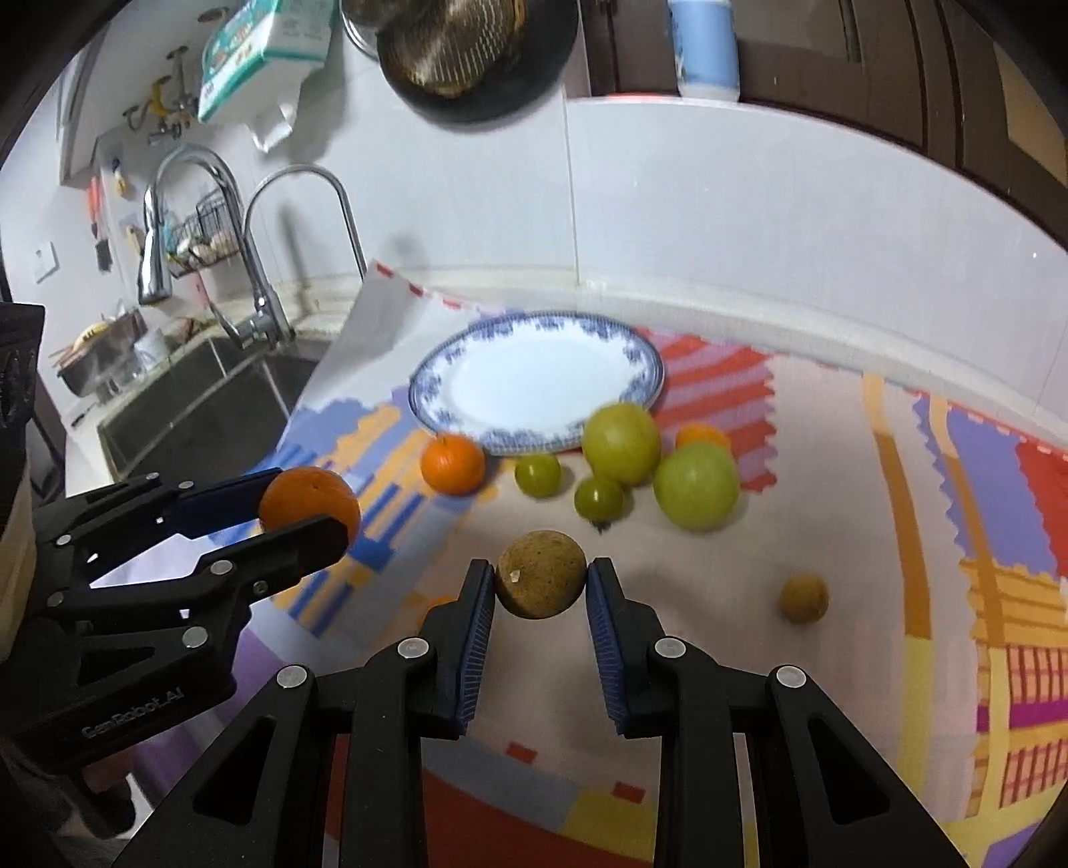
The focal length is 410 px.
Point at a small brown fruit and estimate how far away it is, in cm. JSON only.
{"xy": [541, 583], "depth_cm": 10.7}
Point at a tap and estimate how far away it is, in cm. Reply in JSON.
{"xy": [344, 207], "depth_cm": 34.3}
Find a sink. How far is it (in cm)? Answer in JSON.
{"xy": [194, 414], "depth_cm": 46.1}
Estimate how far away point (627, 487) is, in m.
0.252
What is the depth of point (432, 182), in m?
0.385
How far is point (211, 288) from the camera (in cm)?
76.7
